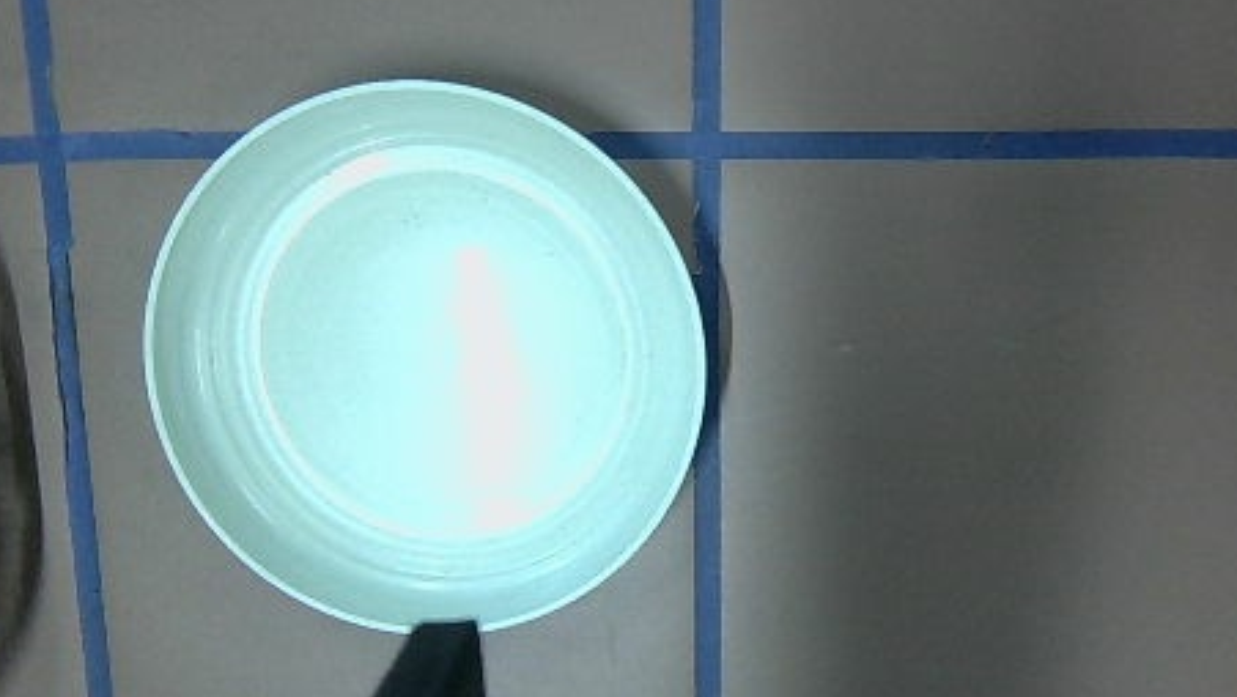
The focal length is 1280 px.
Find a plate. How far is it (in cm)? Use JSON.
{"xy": [426, 330], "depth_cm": 46.7}
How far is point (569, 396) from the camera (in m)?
0.469
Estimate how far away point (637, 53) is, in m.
0.452
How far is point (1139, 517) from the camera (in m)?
0.479
